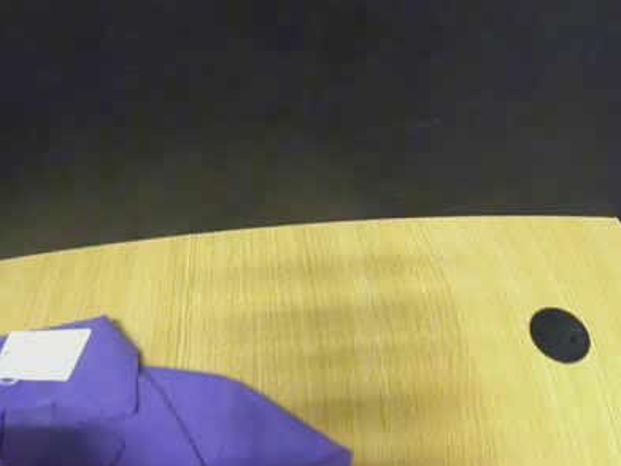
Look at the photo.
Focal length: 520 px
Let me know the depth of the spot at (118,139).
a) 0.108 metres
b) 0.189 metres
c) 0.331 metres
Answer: c)
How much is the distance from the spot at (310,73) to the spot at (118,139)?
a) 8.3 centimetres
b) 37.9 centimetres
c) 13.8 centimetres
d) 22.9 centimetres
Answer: c)
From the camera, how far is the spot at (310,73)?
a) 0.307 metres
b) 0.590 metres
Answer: a)
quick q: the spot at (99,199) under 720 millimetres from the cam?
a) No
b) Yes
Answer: b)
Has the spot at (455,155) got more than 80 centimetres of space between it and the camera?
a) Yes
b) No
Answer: b)
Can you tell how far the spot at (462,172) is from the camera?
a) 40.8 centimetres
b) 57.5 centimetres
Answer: a)
